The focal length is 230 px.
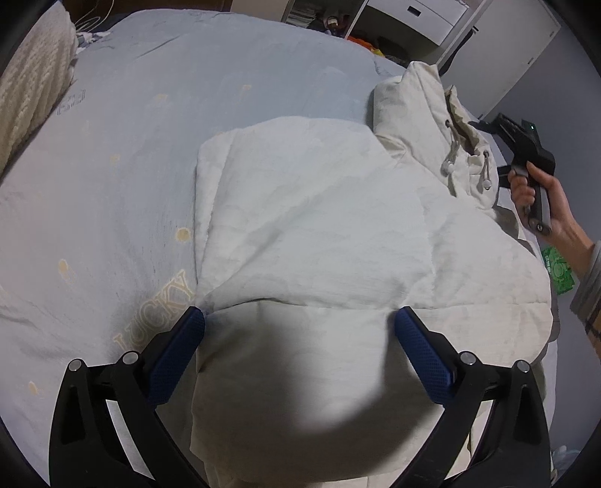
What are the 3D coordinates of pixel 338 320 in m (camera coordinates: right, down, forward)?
(0.019, 0.038, 0.113)

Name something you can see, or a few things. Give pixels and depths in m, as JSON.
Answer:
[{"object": "bed", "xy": [150, 123], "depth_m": 0.182}, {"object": "white hooded jacket", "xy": [320, 239], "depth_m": 0.134}]

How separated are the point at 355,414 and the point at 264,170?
0.517ft

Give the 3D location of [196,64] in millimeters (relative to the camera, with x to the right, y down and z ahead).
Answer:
(-166, -288, 254)

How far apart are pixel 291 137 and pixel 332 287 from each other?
0.124 meters

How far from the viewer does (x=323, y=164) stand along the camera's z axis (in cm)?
17.2

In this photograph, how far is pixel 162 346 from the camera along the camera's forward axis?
7.1cm

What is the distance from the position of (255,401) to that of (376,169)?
0.189m

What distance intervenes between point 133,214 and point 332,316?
0.510 ft

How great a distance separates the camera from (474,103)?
131.5cm

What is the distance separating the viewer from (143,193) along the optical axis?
0.487ft

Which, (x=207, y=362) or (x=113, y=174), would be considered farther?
(x=113, y=174)

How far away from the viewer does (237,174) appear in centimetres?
14.7

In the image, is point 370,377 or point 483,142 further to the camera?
point 483,142

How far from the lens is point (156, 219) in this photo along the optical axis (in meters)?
0.144

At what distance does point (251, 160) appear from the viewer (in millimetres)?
153

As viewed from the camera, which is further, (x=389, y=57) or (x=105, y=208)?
(x=389, y=57)

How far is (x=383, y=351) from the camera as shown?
10.8 cm
